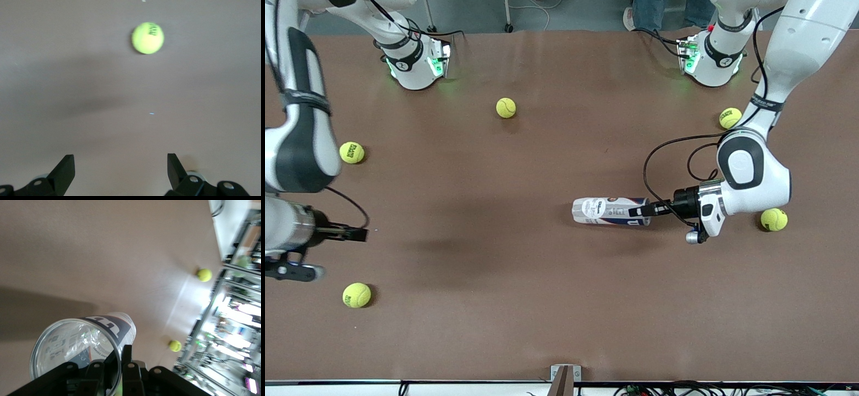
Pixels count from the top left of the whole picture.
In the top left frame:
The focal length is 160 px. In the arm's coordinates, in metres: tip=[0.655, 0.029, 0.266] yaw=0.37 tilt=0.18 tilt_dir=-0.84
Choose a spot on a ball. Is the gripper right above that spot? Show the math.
Ball: at (147, 38)
Spot straight below the gripper: (119, 93)
Error right in the picture ≈ 0.062 m
Error up in the picture ≈ 0.133 m
Picture right, in the arm's axes = (cos(yaw), sin(yaw)) = (cos(0.37), sin(0.37)) = (0.932, 0.362)
Picture up, in the arm's axes = (-sin(yaw), cos(yaw)) = (-0.362, 0.932)
Move = error right · picture right + error up · picture up = 0.062 · (0.932, 0.362) + 0.133 · (-0.362, 0.932) = (0.010, 0.146) m
Goal = tip + move = (0.655, 0.029) + (0.010, 0.146) = (0.665, 0.175) m
Length of the move = √(0.010² + 0.146²) = 0.146 m
Lined up (within 0.02 m)? 0.146 ≥ 0.02, so no
